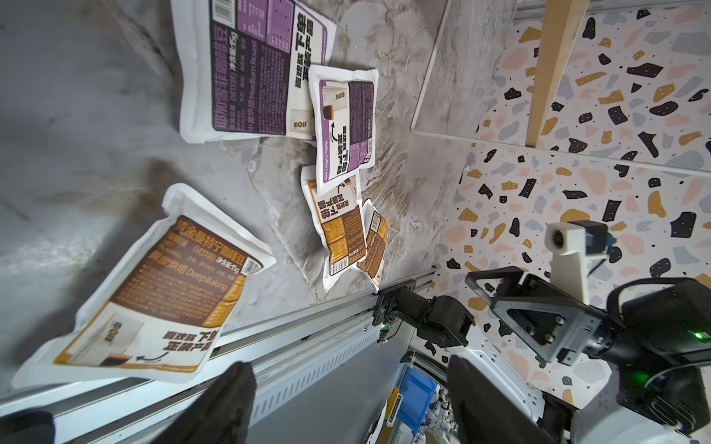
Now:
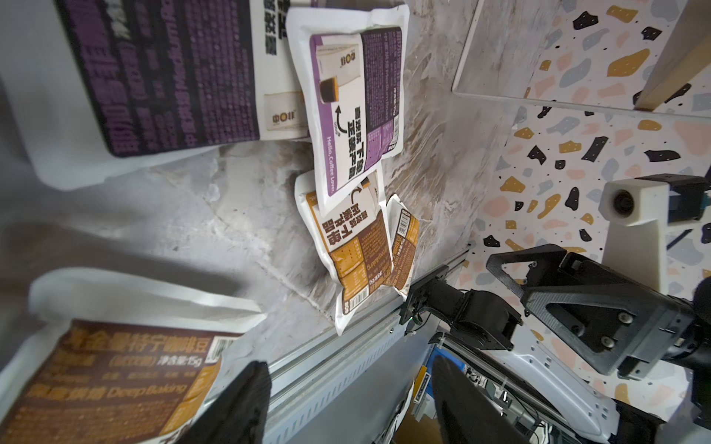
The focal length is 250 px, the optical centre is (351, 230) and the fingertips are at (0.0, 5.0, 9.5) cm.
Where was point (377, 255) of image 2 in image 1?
[355, 235]
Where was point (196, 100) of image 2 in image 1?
[257, 106]
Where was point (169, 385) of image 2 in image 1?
[218, 281]
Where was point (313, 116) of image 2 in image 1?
[317, 126]
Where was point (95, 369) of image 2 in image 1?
[185, 251]
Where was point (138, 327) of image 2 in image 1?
[210, 232]
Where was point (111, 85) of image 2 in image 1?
[222, 92]
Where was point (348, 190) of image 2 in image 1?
[336, 183]
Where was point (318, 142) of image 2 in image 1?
[319, 143]
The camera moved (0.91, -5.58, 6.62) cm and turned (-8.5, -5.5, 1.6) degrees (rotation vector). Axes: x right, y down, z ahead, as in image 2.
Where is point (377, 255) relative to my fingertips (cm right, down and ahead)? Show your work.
Match in image 1: (355, 235)
Lens distortion: small
With the camera's turn undone = (355, 235) rotated by (8.5, 5.5, -1.6) degrees = (379, 197)
Shift in y = 197 - 255 = -58 px
Pixels from centre = 197 - 230 = -33 px
Depth = (focal length × move down - pixels from centre × move ahead) / shift = (250 × (-5.58) - (-33) × 6.62) / (-58) = (-1395 - (-218.46)) / (-58) = -1176.54 / (-58) = 20.3 cm
Right of the camera = (x - centre x) × depth / focal length = (377 - 351) × 20.3 / 250 = 2.1 cm
Down from the camera = (y - centre y) × depth / focal length = (255 - 230) × 20.3 / 250 = 2.0 cm
Offset = (right, down, depth) - fingertips = (2.1, 2.0, 20.3) - (0.0, 5.0, 9.5) = (2.1, -3.0, 10.8) cm
Between the fingers? no
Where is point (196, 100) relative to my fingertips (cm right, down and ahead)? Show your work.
Match in image 1: (257, 106)
Lens distortion: small
With the camera's turn undone = (257, 106) rotated by (8.5, 5.5, -1.6) degrees = (272, 64)
Shift in x = 272 - 196 = 76 px
Pixels from centre = 272 - 351 = -79 px
Depth = (focal length × move right - pixels from centre × move ahead) / shift = (250 × 0.91 - (-79) × 6.62) / 76 = (227.5 - (-522.98)) / 76 = 750.48 / 76 = 9.9 cm
Right of the camera ≈ -6.1 cm
Down from the camera ≈ -4.9 cm
Offset = (right, down, depth) - fingertips = (-6.1, -4.9, 9.9) - (0.0, 5.0, 9.5) = (-6.1, -9.9, 0.4) cm
Between the fingers? no
